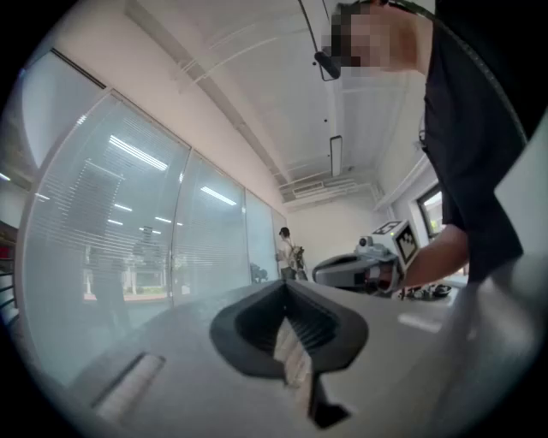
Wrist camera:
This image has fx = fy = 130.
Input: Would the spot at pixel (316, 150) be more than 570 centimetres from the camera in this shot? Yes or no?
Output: no
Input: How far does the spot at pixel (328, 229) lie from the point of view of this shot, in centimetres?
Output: approximately 363.8 centimetres
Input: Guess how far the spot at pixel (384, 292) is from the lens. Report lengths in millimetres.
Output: approximately 153 millimetres
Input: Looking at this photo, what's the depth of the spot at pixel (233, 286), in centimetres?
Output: approximately 139.5 centimetres
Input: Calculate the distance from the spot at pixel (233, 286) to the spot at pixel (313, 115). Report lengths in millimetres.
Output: approximately 2993 millimetres
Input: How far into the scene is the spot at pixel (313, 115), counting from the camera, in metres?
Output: approximately 1.958 metres
